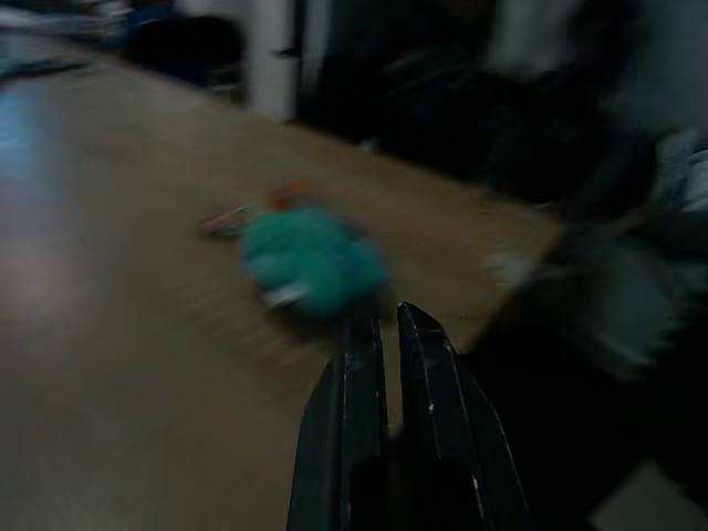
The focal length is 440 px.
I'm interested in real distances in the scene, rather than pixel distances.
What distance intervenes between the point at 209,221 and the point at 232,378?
169mm

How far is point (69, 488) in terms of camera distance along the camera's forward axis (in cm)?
16.9

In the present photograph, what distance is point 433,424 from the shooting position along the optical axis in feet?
0.228

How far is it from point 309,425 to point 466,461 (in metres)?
0.027

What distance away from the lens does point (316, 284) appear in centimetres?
26.7

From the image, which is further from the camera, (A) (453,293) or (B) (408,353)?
(A) (453,293)

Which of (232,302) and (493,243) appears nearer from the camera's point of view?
(232,302)

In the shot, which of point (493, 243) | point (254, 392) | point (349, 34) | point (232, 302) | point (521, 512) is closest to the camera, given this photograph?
point (521, 512)

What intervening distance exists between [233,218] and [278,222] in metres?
0.087

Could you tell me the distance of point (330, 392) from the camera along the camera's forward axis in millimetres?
79

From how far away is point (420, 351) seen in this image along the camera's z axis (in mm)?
84

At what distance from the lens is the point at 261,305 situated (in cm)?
27.8

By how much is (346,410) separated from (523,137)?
8.11 inches

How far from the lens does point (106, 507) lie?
164mm

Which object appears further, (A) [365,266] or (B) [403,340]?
(A) [365,266]

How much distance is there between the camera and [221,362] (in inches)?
9.25

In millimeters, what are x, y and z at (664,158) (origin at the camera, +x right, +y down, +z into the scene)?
(161, -55, 237)

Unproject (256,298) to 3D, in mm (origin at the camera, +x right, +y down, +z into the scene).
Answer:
(-67, 23, 283)

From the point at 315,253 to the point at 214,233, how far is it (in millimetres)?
110

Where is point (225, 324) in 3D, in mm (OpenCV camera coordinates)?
(-80, 37, 260)

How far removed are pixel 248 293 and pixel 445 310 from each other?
5.15 inches

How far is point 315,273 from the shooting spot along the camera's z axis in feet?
0.885

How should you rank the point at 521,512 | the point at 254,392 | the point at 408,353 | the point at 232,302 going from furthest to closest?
the point at 232,302, the point at 254,392, the point at 408,353, the point at 521,512
